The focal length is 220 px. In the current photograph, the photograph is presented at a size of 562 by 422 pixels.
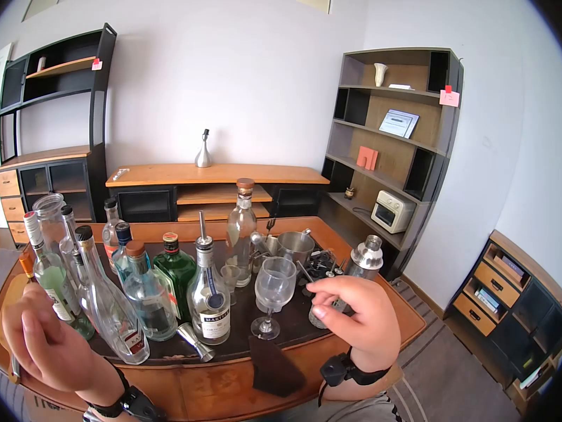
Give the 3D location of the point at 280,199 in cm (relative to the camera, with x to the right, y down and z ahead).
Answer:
(-0.2, -9.8, 181.3)

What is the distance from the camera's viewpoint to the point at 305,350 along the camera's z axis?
406 mm

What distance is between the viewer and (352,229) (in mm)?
2046

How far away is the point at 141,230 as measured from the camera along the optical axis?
66.6 centimetres

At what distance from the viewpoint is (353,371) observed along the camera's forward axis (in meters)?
0.228

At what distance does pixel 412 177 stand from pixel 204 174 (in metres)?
1.573

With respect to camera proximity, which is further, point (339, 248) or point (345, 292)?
point (339, 248)

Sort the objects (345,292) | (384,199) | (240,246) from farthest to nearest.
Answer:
(384,199) > (240,246) > (345,292)

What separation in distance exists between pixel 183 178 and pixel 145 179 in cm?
28.8

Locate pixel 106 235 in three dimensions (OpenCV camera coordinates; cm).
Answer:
(-44.8, 6.6, 42.0)

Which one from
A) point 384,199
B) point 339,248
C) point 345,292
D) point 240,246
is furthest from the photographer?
point 384,199

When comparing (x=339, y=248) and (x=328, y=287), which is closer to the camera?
(x=328, y=287)

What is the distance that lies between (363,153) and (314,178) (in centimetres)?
58.3

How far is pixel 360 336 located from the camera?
0.185 m

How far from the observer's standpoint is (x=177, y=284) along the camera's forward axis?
35.9 cm

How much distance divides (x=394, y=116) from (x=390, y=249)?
46.25 inches

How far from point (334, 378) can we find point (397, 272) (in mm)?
1812

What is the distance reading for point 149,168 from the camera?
135.7 cm

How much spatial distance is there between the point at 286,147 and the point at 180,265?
159.2 cm

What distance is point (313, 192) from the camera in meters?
1.958

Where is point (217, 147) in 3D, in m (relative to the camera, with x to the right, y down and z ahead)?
(-0.521, -0.529, 1.689)

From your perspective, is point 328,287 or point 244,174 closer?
point 328,287

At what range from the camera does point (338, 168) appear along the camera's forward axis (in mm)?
2146
